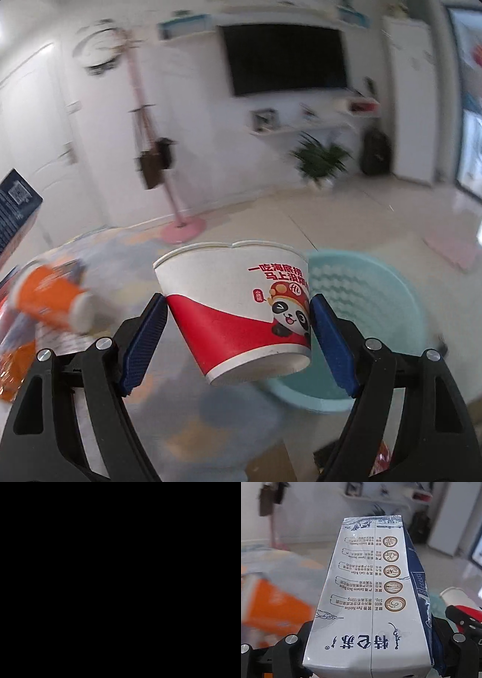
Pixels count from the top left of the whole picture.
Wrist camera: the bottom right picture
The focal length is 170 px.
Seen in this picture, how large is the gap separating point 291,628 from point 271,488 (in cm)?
137.8

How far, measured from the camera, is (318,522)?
1795mm

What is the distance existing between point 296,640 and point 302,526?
1.881m

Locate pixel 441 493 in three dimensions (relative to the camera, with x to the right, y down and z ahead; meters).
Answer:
(1.216, -1.308, 2.184)

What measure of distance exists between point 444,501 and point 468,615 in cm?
236.6

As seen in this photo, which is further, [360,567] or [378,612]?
[360,567]

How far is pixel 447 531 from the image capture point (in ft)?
7.236

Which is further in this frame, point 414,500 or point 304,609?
point 414,500

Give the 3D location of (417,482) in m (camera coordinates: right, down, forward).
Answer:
(0.709, -1.245, 1.887)

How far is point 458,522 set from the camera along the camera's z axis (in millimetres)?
2068

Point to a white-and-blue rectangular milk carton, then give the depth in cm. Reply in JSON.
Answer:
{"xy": [370, 595], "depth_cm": 9.3}

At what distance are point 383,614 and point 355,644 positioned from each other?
2.0 cm

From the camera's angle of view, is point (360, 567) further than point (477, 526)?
No

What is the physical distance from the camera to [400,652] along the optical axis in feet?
0.225

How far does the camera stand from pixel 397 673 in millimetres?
66

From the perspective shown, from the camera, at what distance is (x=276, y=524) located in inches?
62.88

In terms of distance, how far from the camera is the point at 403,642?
7.2 cm

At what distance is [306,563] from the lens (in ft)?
1.265
